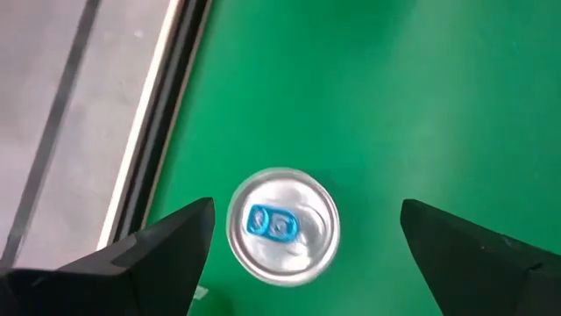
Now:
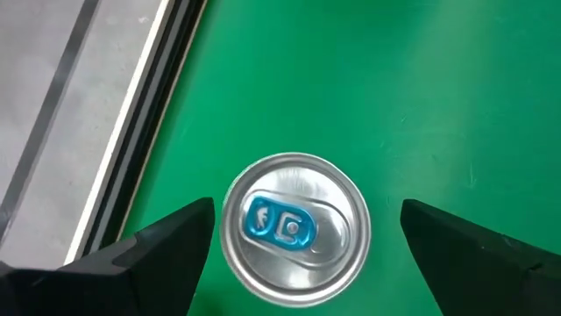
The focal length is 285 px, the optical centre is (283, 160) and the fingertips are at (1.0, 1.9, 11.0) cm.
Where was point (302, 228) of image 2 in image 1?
[289, 226]
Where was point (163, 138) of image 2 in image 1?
[173, 148]
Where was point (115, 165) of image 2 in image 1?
[132, 177]
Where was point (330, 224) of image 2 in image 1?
[311, 222]
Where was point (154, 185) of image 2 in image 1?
[167, 191]
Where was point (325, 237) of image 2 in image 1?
[307, 231]
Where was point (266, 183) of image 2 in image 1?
[261, 193]
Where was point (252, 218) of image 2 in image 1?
[251, 219]
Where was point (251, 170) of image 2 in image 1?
[249, 184]
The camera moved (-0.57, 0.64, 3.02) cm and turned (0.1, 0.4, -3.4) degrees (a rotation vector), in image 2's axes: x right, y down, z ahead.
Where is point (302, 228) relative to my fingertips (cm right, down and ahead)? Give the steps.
Match in image 1: (289, 226)
Lens distortion: small
Without the rotation = (289, 226) rotated by (-0.1, -0.4, 3.4) degrees = (283, 227)
Disparity in x = 283 − 302 = -19 px
Pixels from centre = 283 − 283 = 0 px
Depth = (focal length × move right − pixels from centre × move ahead) ÷ disparity = (285 × (-0.57) − 0 × 3.02) ÷ (-19) = (-162.45 − 0) ÷ (-19) = -162.45 ÷ (-19) = 8.5 cm
Right of the camera = (x − centre x) × depth ÷ focal length = (302 − 283) × 8.5 ÷ 285 = 0.6 cm
Down from the camera = (y − centre y) × depth ÷ focal length = (228 − 160) × 8.5 ÷ 285 = 2.0 cm
From the fingertips = (right, down, depth) − fingertips = (0.6, 2.0, 8.5) − (1.0, 1.9, 11.0) = (-0.4, 0.1, -2.5) cm
If I closed now, would that point be between the fingertips? yes
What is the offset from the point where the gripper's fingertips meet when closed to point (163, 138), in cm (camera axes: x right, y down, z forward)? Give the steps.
Match in image 1: (173, 148)
Lens distortion: small
Without the rotation = (173, 148) rotated by (-0.1, -0.4, 3.4) degrees = (172, 142)
Disparity in x = 172 − 163 = 9 px, too small to triangulate
Estimated depth ≈ 24.6 cm
Right of the camera = (x − centre x) × depth ÷ focal length = (163 − 283) × 24.6 ÷ 285 = -10.4 cm
Down from the camera = (y − centre y) × depth ÷ focal length = (138 − 160) × 24.6 ÷ 285 = -1.9 cm
From the fingertips = (right, down, depth) − fingertips = (-10.4, -1.9, 24.6) − (1.0, 1.9, 11.0) = (-11.4, -3.8, 13.6) cm
If I closed now, would that point be between the fingertips? no
